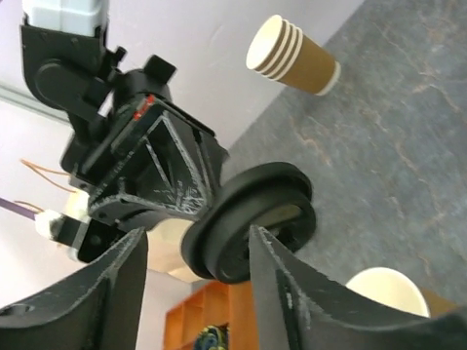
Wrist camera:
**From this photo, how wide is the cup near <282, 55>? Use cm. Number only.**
7.6

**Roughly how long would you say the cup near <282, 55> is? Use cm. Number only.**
14.9

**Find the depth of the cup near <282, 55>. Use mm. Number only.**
563

